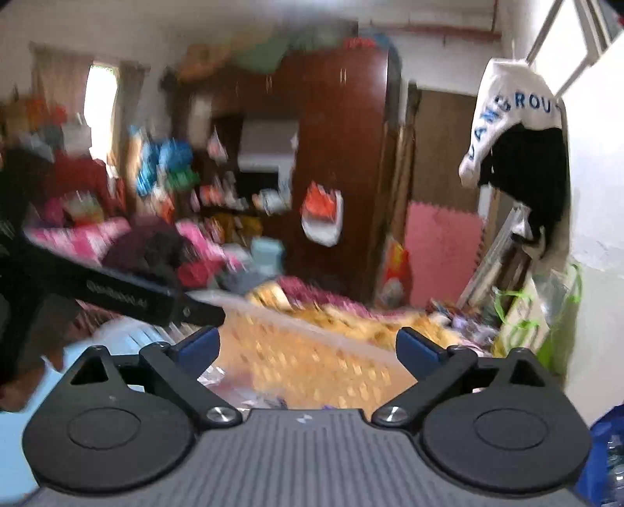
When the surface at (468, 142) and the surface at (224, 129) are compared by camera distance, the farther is the surface at (224, 129).
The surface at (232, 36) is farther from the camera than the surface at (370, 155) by 0.39 meters.
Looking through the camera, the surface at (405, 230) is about 2.56 meters away.
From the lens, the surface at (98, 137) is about 2.64 meters away.
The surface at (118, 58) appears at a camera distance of 2.42 meters.
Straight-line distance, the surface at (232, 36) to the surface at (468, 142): 2.85 meters.
